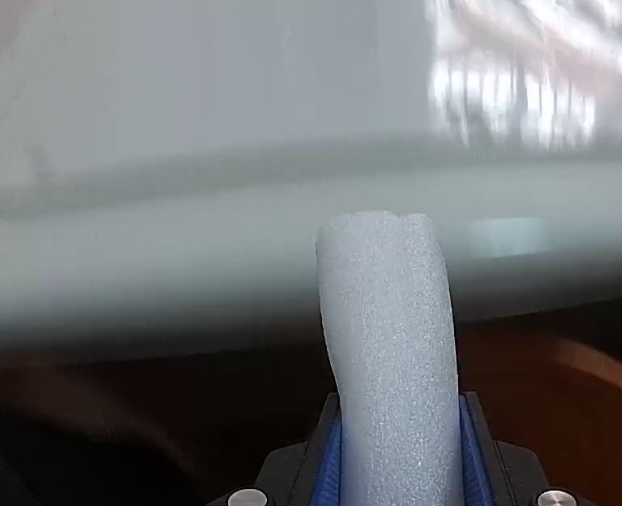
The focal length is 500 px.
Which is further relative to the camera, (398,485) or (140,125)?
(140,125)

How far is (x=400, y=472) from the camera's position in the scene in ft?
0.288

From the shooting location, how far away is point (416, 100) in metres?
0.244

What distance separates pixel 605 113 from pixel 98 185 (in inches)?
10.49

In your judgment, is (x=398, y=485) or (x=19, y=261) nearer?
(x=398, y=485)

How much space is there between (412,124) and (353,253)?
13.3 cm

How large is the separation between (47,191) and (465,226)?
198mm

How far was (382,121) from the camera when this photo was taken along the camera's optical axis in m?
0.233

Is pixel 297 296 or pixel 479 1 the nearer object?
pixel 297 296

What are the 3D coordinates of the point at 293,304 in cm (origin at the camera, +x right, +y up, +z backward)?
(-0.6, -1.8, -17.8)

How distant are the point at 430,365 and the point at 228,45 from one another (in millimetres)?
254

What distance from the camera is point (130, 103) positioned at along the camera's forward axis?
26.0 cm

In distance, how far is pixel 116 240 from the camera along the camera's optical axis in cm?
20.1

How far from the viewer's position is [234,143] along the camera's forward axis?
23.1cm

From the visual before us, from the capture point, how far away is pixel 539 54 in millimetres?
273

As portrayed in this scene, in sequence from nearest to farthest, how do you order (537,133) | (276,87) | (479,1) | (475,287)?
(475,287)
(537,133)
(276,87)
(479,1)

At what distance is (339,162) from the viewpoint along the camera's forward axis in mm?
217

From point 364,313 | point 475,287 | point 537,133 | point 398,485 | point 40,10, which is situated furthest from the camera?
point 40,10

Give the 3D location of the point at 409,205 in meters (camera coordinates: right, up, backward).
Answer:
(0.039, 0.019, -0.200)

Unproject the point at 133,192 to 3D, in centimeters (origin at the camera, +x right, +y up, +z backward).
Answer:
(-8.2, 2.8, -21.7)

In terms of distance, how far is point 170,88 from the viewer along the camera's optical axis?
0.868 ft

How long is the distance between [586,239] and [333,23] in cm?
20.9

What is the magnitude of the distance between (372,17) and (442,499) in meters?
0.296
